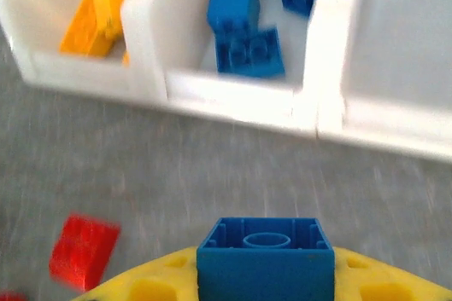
### Compared to 1.7 centimetres, is the red lego at (84, 251) wider?
A) No
B) Yes
B)

### If you measured from the camera, would the blue lego at (266, 280) or the white bins at (243, 101) be closer?
A) the white bins
B) the blue lego
B)

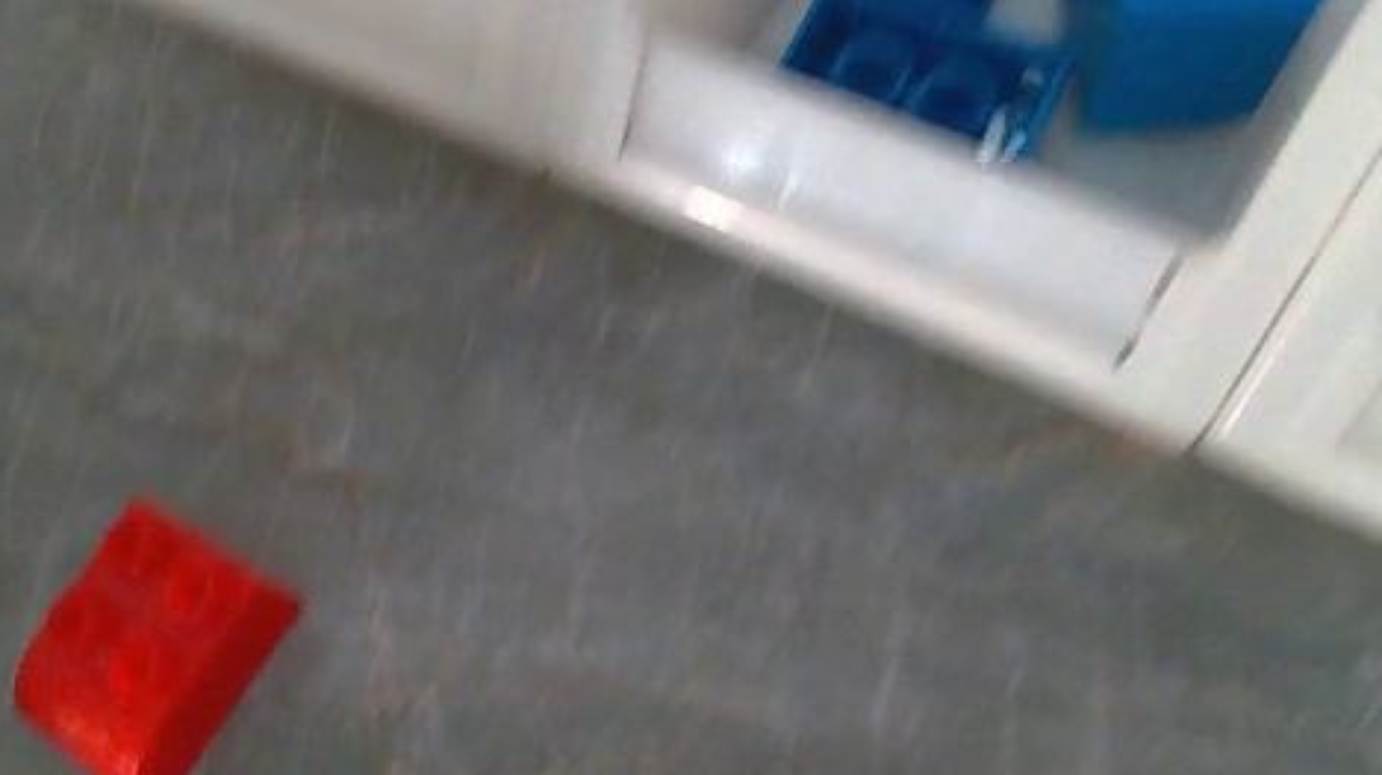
### Compared to 4.7 centimetres, is the red brick at (151, 646) wider?
A) Yes
B) No
B)

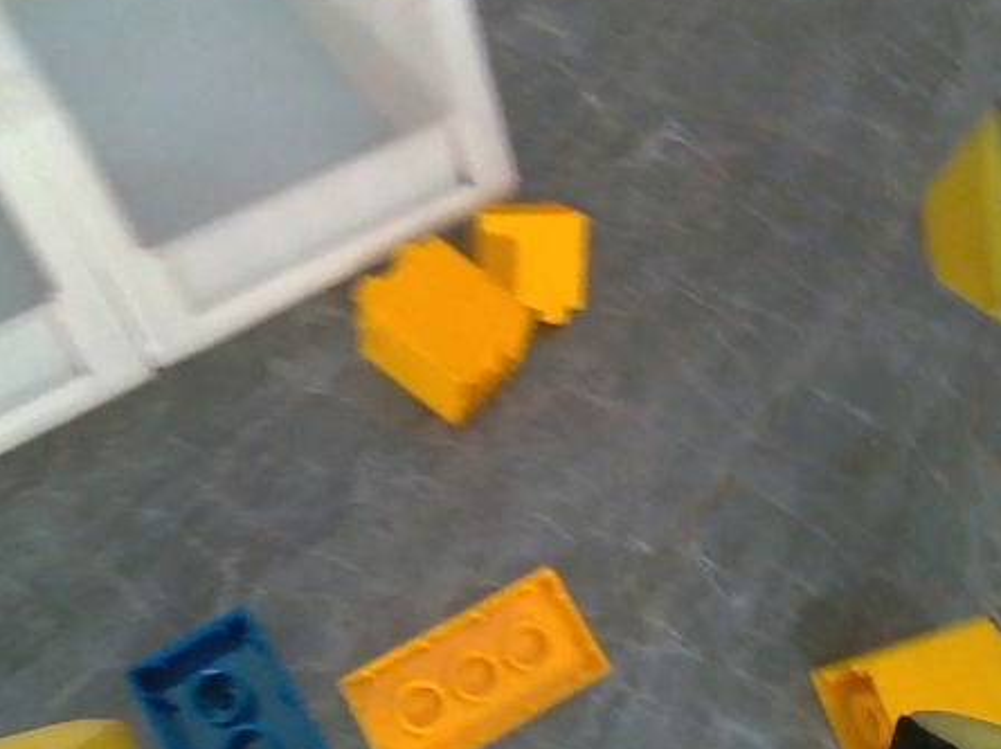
### Compared to 1.6 centimetres, is the oblong yellow brick at (473, 678) wider?
A) No
B) Yes
B)

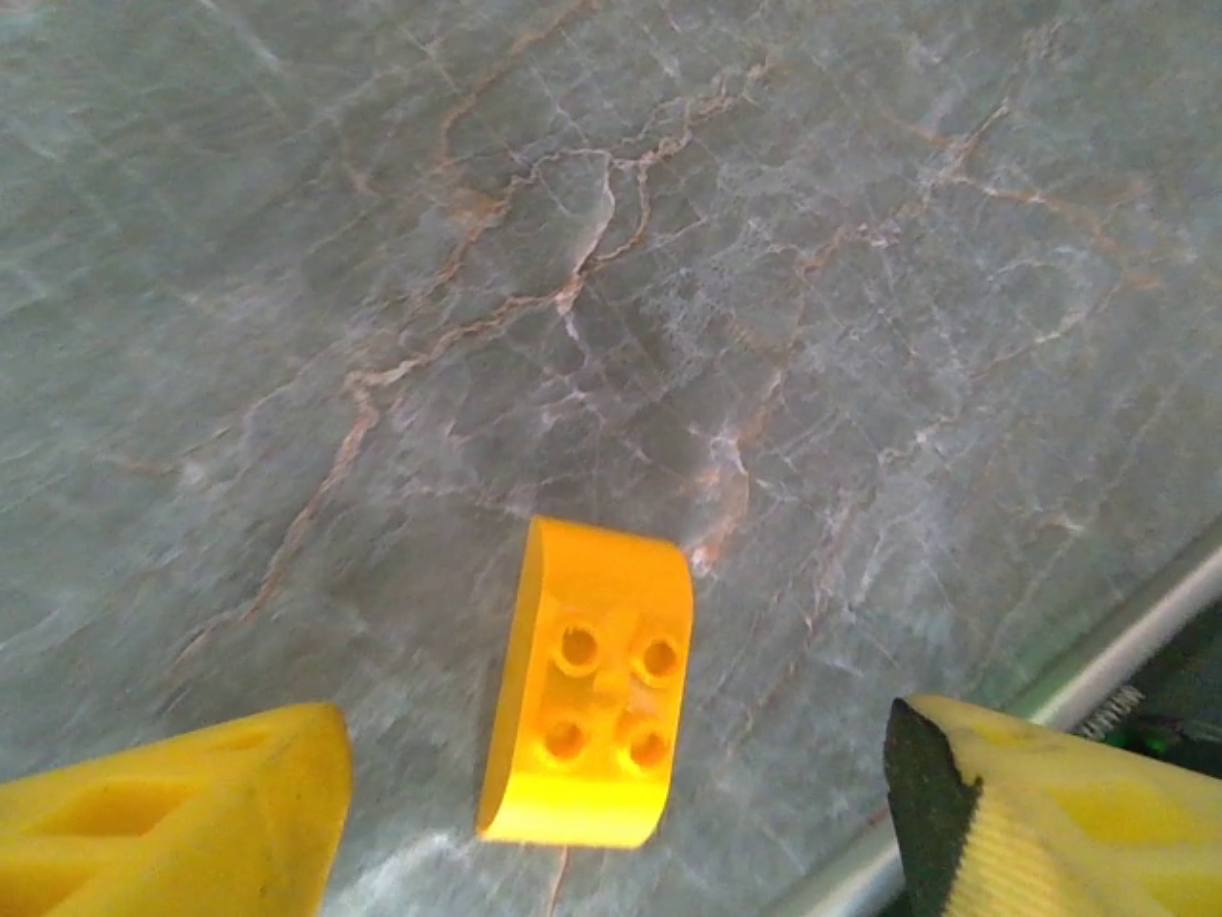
### Compared to 2 centimetres, is the yellow-orange lego at (589, 690) wider?
A) Yes
B) No
A)

